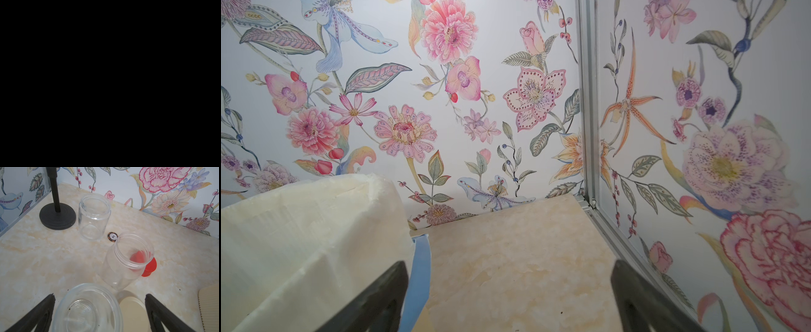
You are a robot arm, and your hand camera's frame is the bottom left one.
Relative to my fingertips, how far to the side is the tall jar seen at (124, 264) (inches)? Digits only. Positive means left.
-1.5
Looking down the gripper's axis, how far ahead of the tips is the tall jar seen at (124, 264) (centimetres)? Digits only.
4.9
